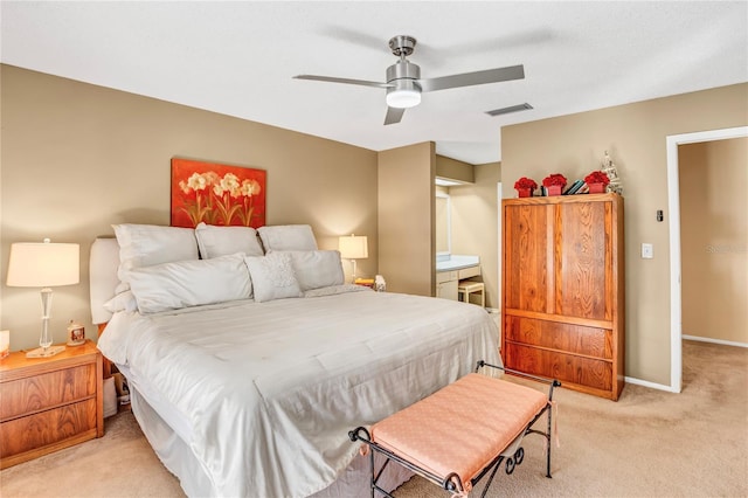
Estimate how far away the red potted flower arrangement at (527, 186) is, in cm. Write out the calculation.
Opposite edges: (513, 186), (537, 186)
Actual size ≈ 21.6 cm
Apparent size = 537 − 513 = 24 px
Focal length ≈ 380 px
Distance from the camera = focal length × actual size / apparent size = 380 × 21.6 / 24 = 342.0 cm
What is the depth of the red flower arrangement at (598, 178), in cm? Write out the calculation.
Opposite edges: (584, 179), (609, 179)
Actual size ≈ 20.8 cm
Apparent size = 609 − 584 = 25 px
Distance from the camera = focal length × actual size / apparent size = 380 × 20.8 / 25 = 316.2 cm
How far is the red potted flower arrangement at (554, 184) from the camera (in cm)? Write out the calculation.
Opposite edges: (542, 184), (566, 184)
Actual size ≈ 20.9 cm
Apparent size = 566 − 542 = 24 px
Distance from the camera = focal length × actual size / apparent size = 380 × 20.9 / 24 = 330.9 cm
